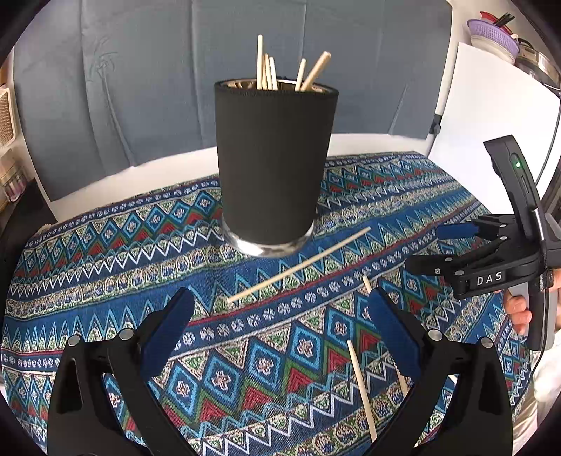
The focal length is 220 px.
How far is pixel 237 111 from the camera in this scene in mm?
137

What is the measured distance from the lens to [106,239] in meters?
0.220

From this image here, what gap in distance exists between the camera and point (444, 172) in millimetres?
467

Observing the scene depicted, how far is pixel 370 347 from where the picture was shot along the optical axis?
0.162 meters

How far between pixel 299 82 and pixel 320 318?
0.770ft

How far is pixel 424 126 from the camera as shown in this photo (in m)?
0.594

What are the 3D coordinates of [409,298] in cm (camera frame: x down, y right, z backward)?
(7.7, 14.4, -19.9)

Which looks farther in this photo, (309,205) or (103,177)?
(103,177)

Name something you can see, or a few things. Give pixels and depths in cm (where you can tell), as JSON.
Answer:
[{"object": "white board", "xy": [491, 133]}, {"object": "blue patterned cloth", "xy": [105, 267], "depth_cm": 19.1}, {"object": "grey backdrop", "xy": [140, 88], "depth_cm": 24.7}, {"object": "tall black cup", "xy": [275, 165], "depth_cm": 16.3}]

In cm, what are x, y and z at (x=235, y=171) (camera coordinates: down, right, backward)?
(-4.9, -3.8, -17.8)

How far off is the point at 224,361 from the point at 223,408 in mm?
41

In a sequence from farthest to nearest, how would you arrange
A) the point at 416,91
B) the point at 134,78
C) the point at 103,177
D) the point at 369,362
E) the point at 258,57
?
the point at 416,91 → the point at 103,177 → the point at 134,78 → the point at 258,57 → the point at 369,362

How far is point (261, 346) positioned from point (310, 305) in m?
0.060

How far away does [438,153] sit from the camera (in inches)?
26.32

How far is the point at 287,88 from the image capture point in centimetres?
19.5

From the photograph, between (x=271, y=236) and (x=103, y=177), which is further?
(x=103, y=177)

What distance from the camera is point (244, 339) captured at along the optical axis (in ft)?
0.539

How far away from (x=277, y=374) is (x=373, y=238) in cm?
19.9
